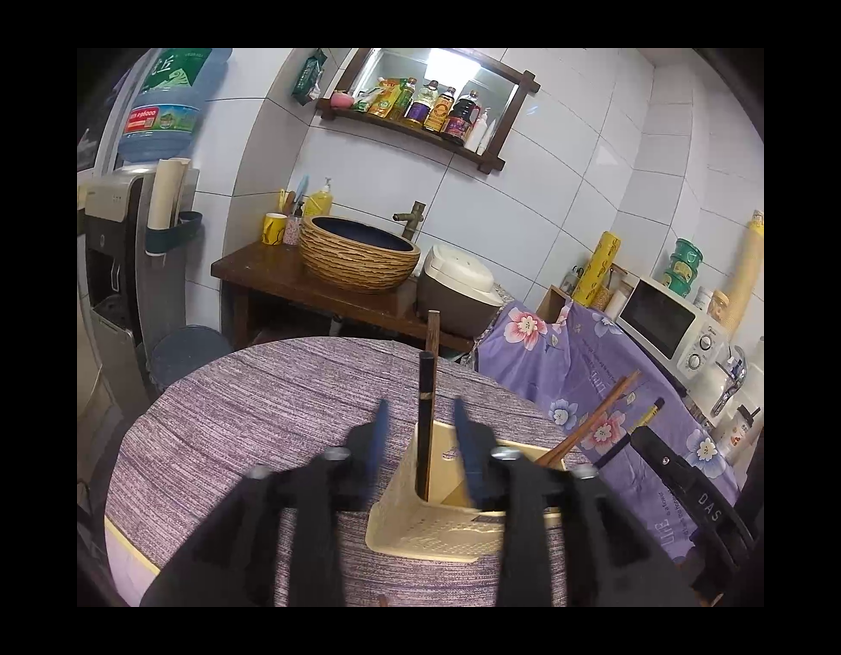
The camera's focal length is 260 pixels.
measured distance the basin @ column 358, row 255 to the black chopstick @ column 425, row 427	57.5 cm
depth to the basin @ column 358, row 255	61.7 cm
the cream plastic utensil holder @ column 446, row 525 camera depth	14.7 cm
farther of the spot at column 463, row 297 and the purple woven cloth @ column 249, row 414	the spot at column 463, row 297
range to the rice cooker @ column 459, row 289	62.5 cm
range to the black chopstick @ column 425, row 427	12.0 cm
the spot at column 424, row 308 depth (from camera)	69.4 cm
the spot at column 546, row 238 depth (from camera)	105.6 cm
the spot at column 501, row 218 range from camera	100.2 cm
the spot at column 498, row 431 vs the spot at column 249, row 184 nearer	the spot at column 498, row 431
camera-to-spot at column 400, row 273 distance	71.3 cm
